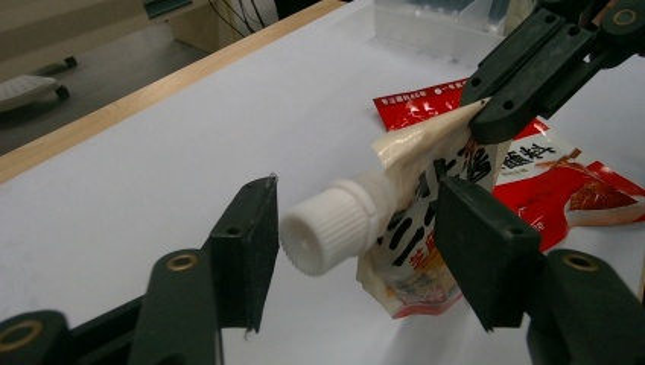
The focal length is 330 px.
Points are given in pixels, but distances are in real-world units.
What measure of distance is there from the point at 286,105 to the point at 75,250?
25.3 cm

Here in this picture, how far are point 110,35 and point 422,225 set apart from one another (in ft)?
4.930

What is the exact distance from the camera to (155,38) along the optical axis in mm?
1961

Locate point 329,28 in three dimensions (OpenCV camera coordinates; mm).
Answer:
(10, -255, 544)

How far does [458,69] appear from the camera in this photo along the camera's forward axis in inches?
17.30

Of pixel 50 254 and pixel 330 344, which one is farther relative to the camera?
pixel 50 254

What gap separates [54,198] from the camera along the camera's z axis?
1.017ft

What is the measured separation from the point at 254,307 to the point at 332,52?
0.464 m

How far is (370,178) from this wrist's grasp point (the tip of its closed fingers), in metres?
0.019

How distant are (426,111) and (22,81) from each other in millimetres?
1868

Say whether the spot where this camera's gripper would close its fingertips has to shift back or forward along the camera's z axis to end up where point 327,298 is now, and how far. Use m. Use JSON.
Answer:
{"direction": "forward", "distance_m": 0.119}

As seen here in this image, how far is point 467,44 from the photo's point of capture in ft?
1.413

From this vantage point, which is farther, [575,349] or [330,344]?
[330,344]

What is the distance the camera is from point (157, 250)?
267mm

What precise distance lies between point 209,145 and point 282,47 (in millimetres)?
230

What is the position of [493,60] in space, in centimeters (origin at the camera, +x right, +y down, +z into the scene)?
(6.2, -4.5, 11.9)

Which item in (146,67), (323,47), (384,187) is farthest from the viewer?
(146,67)

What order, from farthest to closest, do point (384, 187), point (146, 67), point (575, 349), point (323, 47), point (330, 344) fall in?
point (146, 67) > point (323, 47) > point (330, 344) > point (384, 187) > point (575, 349)

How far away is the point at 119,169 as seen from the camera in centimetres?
33.4

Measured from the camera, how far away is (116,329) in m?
0.064

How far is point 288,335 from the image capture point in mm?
217

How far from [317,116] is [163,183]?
0.177 meters

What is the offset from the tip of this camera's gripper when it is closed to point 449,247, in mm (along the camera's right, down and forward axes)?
(25, 10, -24)

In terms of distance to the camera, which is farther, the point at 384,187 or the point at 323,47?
the point at 323,47

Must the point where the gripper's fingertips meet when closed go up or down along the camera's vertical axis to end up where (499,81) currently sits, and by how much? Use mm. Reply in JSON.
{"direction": "up", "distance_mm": 43}

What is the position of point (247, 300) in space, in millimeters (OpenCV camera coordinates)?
(-17, 27, 75)

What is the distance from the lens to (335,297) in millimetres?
233
